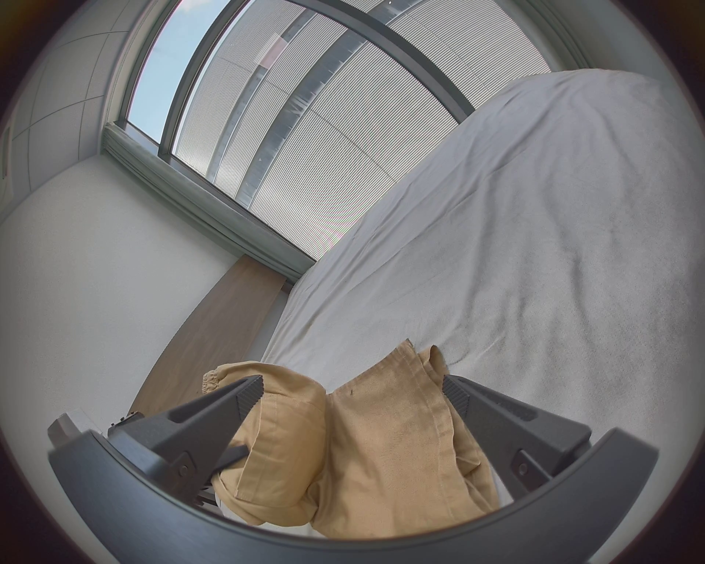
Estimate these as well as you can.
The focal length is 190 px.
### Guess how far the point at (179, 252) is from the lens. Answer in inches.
41.2 inches.

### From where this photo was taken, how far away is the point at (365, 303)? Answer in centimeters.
44.6 centimeters.

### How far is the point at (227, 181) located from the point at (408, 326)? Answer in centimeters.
153.4 centimeters.

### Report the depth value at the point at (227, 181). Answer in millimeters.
1137 millimeters.

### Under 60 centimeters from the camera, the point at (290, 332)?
No.

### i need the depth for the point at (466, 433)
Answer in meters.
0.133 meters.

